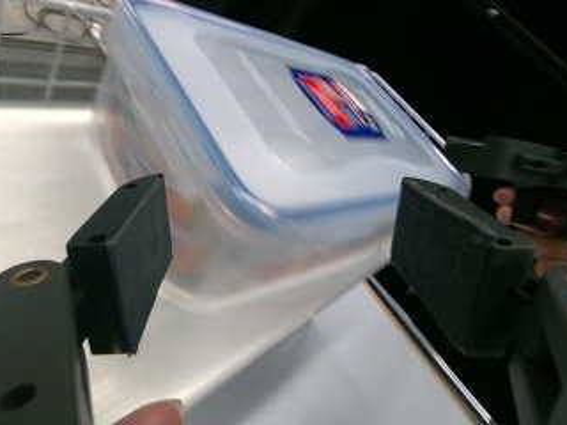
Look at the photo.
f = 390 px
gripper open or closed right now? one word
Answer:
Open
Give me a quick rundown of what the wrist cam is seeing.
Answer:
A clear plastic container with a blue-edged lid sits tilted in the view, between two black gripper fingers. There's a pale, shiny surface under and beside it, and the upper right is mostly dark. Bits of someone's fingers show at the right and bottom edges.
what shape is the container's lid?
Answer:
It's rectangular with rounded corners.
From the camera, how far is the box seen at (254, 133)? Tell me briefly.
Answer:
Approximately 14.0cm.
What's the camera depth reading for point (130, 68)? Tell me briefly.
Answer:
It's about 14.1cm away.
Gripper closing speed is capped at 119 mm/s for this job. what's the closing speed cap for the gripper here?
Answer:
The closing speed is capped at 119 mm/s.
